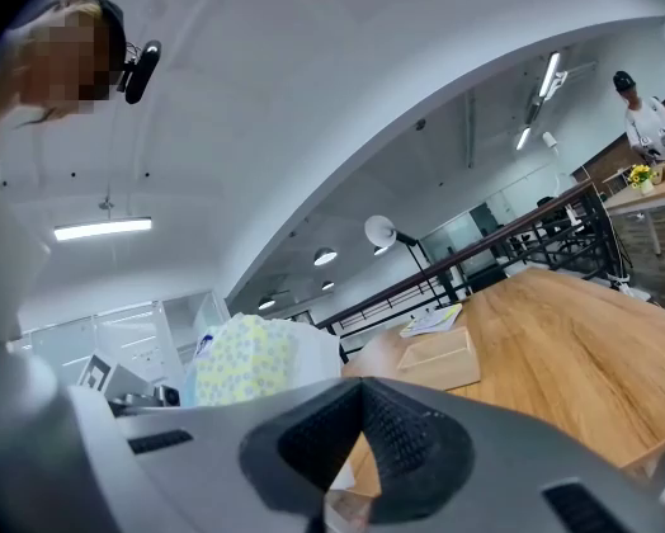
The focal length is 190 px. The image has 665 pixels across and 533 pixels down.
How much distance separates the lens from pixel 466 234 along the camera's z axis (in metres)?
5.127

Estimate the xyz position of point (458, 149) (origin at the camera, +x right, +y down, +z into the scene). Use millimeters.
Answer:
(3165, -3160, 3955)

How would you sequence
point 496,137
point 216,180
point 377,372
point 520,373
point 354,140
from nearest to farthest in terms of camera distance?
point 520,373
point 377,372
point 354,140
point 216,180
point 496,137

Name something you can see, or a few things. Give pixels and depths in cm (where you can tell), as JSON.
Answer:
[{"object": "box", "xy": [437, 358], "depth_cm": 32.3}, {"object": "packet", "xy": [246, 358]}]

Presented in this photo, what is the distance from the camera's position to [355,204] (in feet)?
16.173

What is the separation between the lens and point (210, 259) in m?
3.514

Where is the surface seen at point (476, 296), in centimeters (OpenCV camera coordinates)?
(71.7, 14.1, 78.9)

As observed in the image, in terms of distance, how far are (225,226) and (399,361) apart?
352.4 cm

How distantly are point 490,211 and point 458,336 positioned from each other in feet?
20.679

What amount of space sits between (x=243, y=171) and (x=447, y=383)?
3.313 meters

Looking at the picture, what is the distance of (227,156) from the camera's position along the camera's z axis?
254.2 cm

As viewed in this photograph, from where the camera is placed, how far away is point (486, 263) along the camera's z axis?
15.096ft

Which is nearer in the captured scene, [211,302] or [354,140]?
[354,140]

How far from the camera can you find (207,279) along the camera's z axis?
3.285m

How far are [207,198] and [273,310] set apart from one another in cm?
388.6

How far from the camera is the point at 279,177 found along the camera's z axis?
222.2cm

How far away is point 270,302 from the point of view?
18.445ft

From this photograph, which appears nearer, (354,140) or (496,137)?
(354,140)
